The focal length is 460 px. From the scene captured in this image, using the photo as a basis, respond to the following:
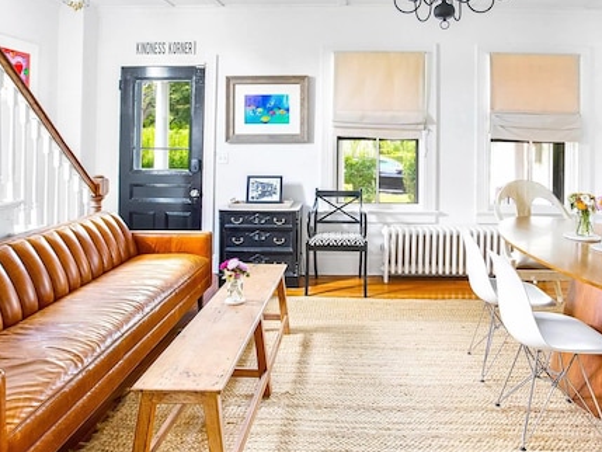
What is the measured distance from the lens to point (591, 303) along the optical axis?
87.2 inches

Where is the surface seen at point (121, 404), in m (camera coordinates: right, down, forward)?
(-0.88, 0.89, 2.43)

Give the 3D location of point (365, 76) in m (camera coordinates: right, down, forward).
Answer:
(0.68, -1.56, 4.74)

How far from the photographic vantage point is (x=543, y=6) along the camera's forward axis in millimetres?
4479

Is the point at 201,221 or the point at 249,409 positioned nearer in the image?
the point at 249,409

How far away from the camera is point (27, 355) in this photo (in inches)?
75.1

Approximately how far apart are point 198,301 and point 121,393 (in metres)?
1.32

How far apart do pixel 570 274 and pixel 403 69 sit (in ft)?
10.9

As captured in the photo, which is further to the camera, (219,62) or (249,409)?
(219,62)

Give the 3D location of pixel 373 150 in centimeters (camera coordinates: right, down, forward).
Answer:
(80, -81, 493)

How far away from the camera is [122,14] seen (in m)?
5.08

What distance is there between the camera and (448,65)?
15.4ft

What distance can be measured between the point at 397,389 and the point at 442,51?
3.65 metres

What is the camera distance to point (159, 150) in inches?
202

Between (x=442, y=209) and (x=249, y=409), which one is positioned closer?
(x=249, y=409)

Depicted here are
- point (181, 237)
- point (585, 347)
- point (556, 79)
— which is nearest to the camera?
point (585, 347)

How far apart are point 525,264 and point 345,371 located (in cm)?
159

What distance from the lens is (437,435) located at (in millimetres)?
2031

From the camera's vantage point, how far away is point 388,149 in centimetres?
492

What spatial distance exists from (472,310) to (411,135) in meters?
1.98

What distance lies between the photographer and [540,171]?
4826 millimetres

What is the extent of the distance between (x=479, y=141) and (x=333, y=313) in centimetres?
250

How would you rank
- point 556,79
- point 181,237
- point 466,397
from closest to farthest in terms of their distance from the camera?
point 466,397 → point 181,237 → point 556,79
